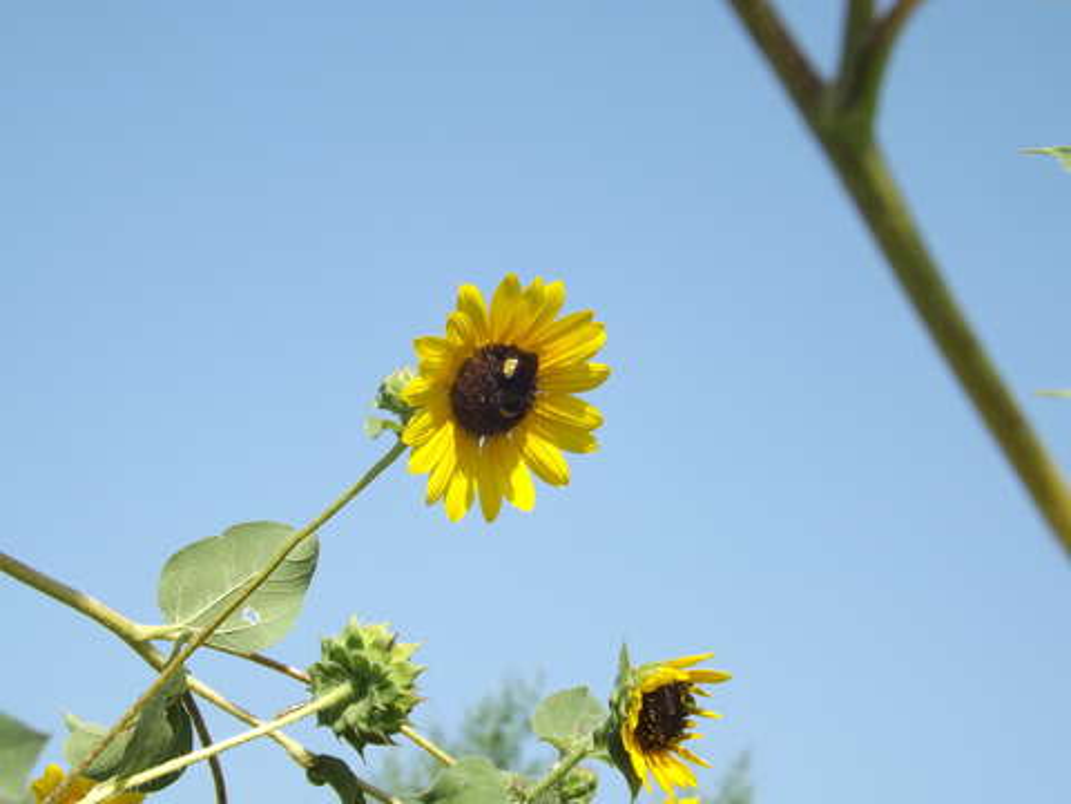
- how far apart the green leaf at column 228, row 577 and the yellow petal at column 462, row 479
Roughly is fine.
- approximately 9 centimetres
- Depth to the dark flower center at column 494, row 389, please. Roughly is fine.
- approximately 78 centimetres
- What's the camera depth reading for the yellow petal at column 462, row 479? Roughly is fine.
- approximately 76 centimetres
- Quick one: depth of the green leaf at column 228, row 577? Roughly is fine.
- approximately 73 centimetres
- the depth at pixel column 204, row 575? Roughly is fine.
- approximately 73 centimetres
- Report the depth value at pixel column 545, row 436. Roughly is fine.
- approximately 79 centimetres
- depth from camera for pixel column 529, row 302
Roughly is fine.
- approximately 77 centimetres
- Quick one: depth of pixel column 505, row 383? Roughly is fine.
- approximately 78 centimetres
